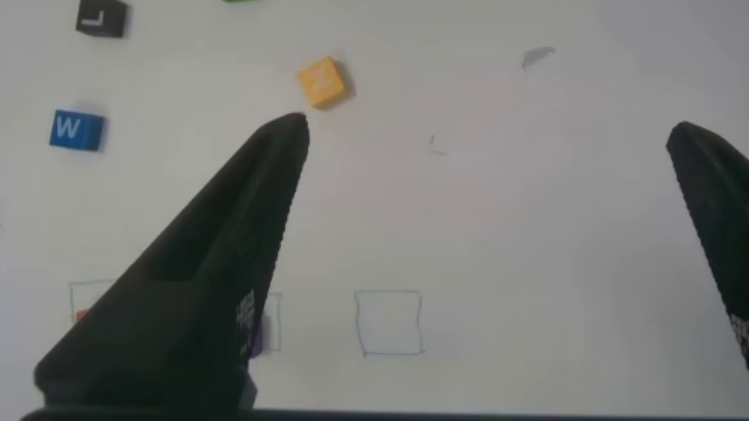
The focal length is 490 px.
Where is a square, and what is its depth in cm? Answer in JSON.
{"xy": [387, 308], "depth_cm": 37.2}
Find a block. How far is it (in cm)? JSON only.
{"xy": [101, 12], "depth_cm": 39.0}
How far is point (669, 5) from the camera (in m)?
0.378
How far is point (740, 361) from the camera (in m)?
0.353
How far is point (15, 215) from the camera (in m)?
0.398
